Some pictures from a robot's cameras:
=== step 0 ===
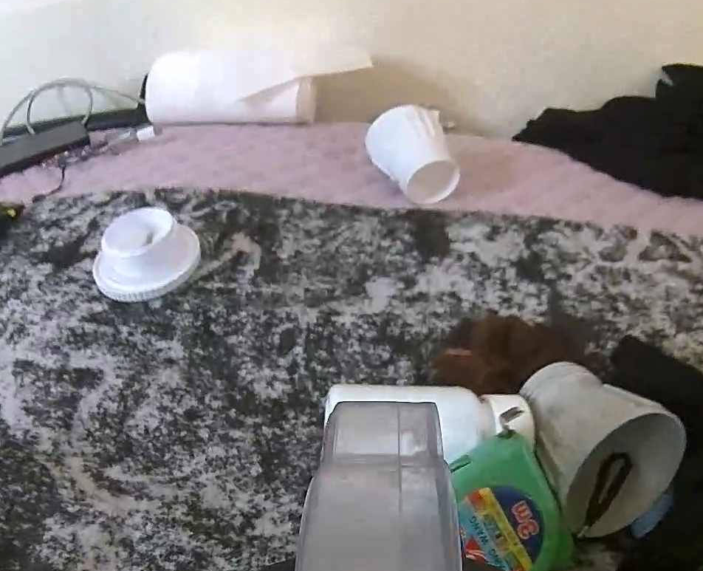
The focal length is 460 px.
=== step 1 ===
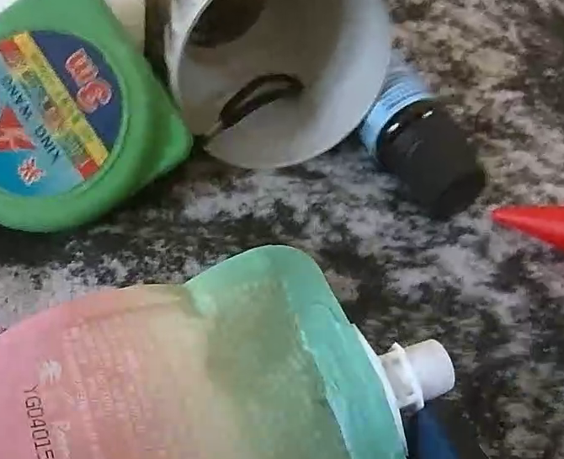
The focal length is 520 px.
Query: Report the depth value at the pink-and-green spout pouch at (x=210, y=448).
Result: 8.4 cm.
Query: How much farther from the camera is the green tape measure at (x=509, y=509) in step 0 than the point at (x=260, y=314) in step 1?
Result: 5.7 cm.
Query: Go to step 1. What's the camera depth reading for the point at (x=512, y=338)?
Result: 13.3 cm.
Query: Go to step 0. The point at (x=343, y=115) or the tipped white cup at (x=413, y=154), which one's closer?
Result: The tipped white cup at (x=413, y=154).
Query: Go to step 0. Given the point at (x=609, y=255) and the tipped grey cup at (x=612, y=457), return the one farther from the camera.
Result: The point at (x=609, y=255).
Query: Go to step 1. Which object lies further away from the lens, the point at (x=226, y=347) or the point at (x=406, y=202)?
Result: The point at (x=406, y=202).
